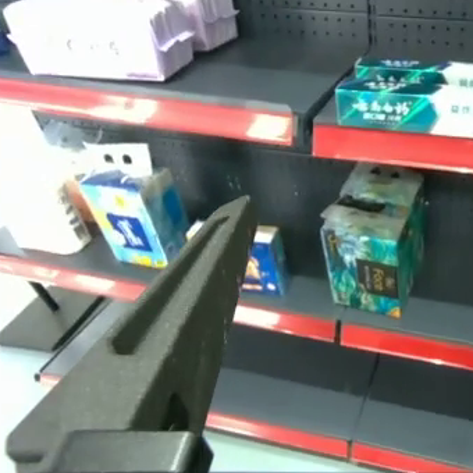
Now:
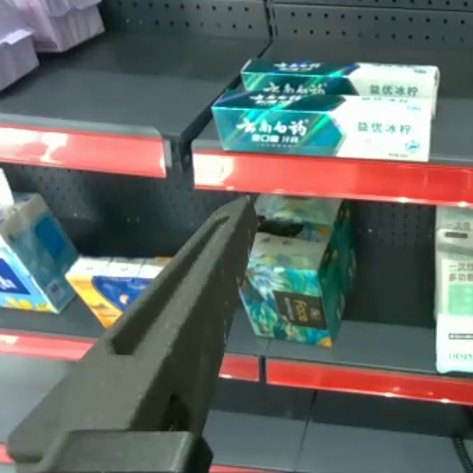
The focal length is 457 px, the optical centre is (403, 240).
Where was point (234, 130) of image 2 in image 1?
[350, 108]
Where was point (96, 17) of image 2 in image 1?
[233, 25]
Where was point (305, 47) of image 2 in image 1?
[400, 52]
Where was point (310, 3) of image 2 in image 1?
[407, 16]
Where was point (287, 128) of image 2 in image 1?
[393, 108]
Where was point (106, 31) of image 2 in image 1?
[238, 36]
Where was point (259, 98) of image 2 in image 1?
[371, 84]
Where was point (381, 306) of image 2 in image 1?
[445, 287]
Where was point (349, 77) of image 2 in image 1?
[443, 72]
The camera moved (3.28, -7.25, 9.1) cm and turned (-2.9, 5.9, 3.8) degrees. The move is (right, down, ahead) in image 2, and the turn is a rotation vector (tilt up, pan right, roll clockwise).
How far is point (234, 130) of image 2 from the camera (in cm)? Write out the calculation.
Same point in image 1: (350, 108)
Lens distortion: small
Without the rotation = (350, 108) rotated by (2.9, -5.9, -3.8) degrees = (291, 85)
Shift in x = 291 - 234 = 57 px
Pixels from centre = 291 - 403 = -112 px
Depth = (focal length · move right - pixels from centre · move ahead) / shift = (457 · 3.28 - (-112) · 9.1) / 57 = (1498.96 - (-1019.2)) / 57 = 2518.16 / 57 = 44.2 cm
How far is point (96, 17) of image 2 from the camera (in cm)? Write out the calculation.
Same point in image 1: (233, 25)
Lens distortion: small
Without the rotation = (233, 25) rotated by (2.9, -5.9, -3.8) degrees = (156, -1)
Shift in x = 156 - 96 = 60 px
Pixels from centre = 156 - 403 = -247 px
Depth = (focal length · move right - pixels from centre · move ahead) / shift = (457 · 3.28 - (-247) · 9.1) / 60 = (1498.96 - (-2247.7)) / 60 = 3746.66 / 60 = 62.4 cm
